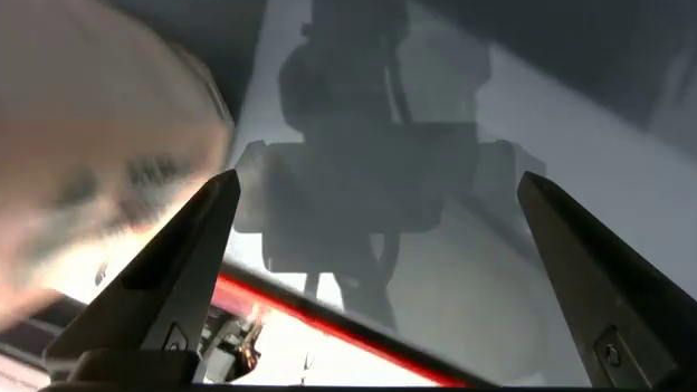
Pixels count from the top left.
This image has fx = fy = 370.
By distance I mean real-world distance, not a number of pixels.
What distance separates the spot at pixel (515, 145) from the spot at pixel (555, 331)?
9.0 cm
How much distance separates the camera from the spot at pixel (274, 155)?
15.5 cm
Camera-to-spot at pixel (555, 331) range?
17.1 cm
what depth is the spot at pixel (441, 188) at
15.9 cm
